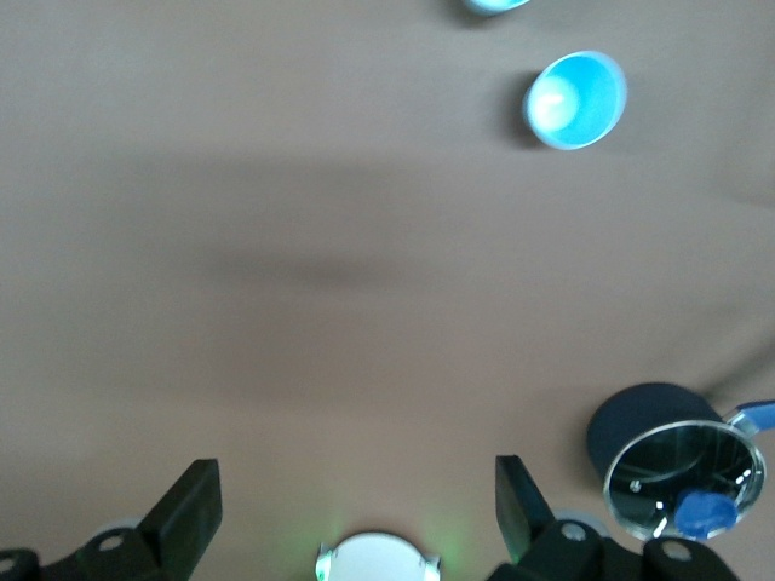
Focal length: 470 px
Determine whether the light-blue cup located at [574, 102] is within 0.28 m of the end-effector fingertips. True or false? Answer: False
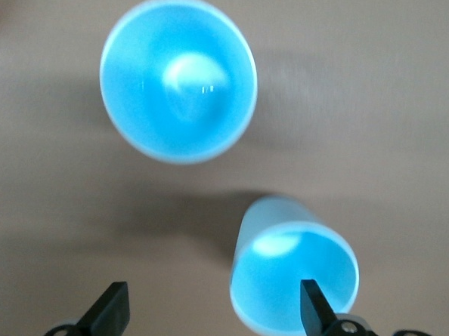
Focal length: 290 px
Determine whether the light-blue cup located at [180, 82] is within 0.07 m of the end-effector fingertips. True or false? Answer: False
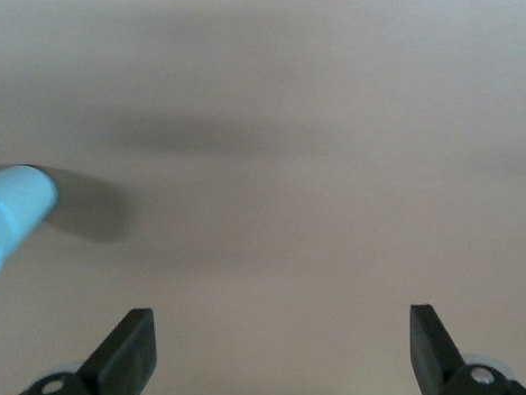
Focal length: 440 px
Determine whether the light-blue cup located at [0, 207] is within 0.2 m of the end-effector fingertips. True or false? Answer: False
